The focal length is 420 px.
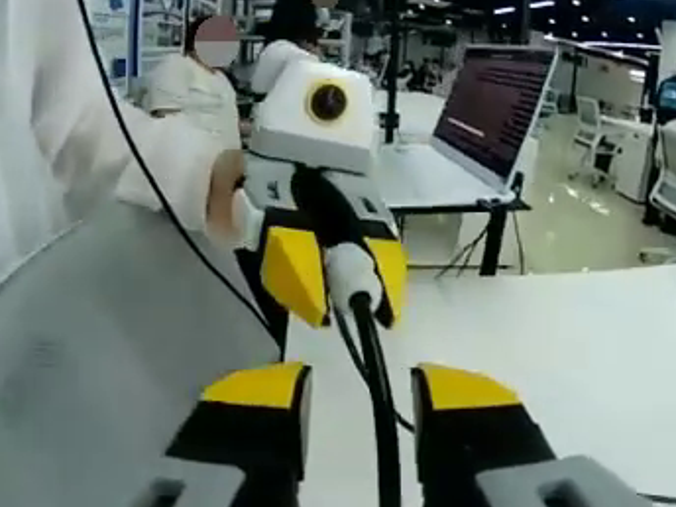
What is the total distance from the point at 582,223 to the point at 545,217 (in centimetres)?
34.4

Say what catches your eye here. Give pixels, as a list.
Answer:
- cable [384,456]

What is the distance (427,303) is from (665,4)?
6449 millimetres

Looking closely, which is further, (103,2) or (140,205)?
(103,2)

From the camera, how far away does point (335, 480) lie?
0.339 meters

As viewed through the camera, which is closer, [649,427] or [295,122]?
[295,122]

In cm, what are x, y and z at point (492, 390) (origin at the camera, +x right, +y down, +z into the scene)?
(3.8, 3.6, 9.7)

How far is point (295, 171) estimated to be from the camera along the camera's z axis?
23.6cm

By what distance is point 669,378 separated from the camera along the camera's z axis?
41.5 cm

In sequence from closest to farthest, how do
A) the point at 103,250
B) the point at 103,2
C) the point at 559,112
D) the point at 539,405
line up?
the point at 103,250 < the point at 539,405 < the point at 103,2 < the point at 559,112

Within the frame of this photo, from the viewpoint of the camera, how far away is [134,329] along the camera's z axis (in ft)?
0.933

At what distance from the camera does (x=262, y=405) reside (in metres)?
0.092

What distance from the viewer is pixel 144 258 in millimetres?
312

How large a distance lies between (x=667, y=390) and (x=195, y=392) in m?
0.553

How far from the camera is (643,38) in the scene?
4.260m

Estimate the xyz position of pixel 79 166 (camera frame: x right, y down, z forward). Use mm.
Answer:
(-222, -64, 298)

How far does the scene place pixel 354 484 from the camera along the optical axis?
33.5cm

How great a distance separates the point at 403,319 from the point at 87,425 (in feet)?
1.433
